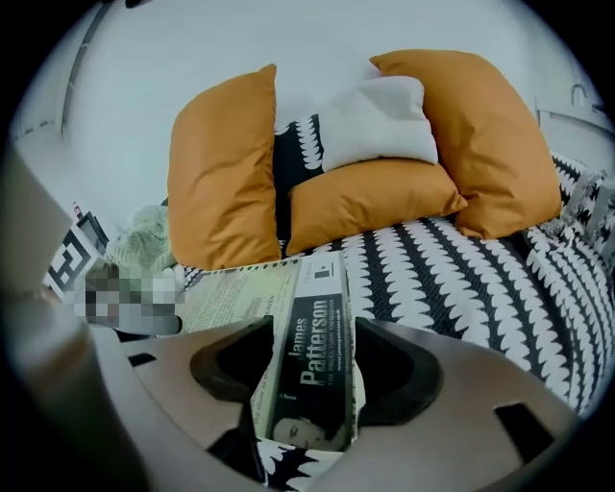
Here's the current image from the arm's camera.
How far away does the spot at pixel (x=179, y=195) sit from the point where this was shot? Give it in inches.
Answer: 9.5 inches
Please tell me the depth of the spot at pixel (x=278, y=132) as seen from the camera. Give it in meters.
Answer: 0.337 meters
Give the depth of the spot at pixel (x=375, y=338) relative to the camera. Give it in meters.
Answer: 0.066 meters
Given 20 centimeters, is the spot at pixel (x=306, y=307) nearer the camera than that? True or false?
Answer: True
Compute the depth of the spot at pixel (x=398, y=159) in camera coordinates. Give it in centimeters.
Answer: 22.2 centimeters
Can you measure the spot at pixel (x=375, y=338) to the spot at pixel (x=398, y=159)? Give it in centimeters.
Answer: 29.3 centimeters
